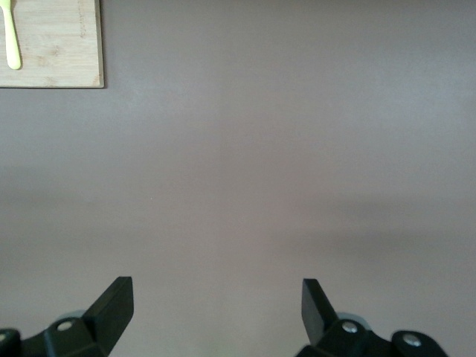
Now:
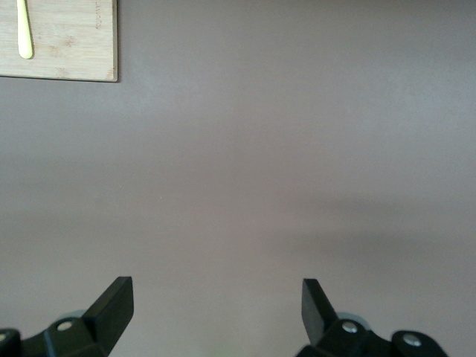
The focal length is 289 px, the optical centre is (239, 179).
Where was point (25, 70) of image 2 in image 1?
[15, 80]
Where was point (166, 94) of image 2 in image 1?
[151, 98]
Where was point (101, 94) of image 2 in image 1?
[89, 101]
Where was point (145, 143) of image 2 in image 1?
[133, 145]
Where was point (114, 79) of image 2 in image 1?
[101, 85]
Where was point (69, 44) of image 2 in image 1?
[56, 54]
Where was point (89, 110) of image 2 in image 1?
[78, 116]
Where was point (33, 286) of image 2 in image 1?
[32, 291]
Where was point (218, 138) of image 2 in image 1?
[204, 138]
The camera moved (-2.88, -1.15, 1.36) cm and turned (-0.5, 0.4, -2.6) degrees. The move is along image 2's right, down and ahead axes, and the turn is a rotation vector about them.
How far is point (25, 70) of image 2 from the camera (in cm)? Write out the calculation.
Match in image 1: (15, 80)
Lens distortion: small
Corrected for the turn = (15, 80) rotated by (0.5, -0.4, 2.6) degrees = (16, 66)
Disparity in x = 16 − 25 = -9 px, too small to triangulate
Depth ≈ 53.5 cm
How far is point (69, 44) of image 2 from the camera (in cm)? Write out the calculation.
Match in image 1: (56, 54)
Lens distortion: small
Corrected for the turn = (56, 54) rotated by (0.5, -0.4, 2.6) degrees = (58, 42)
Disparity in x = 58 − 69 = -11 px
Pixels from centre = 58 − 239 = -181 px
Depth = (focal length × move right − pixels from centre × move ahead) ÷ disparity = (289 × (-2.88) − (-181) × 1.36) ÷ (-11) = (-832.32 − (-246.16)) ÷ (-11) = -586.16 ÷ (-11) = 53.3 cm
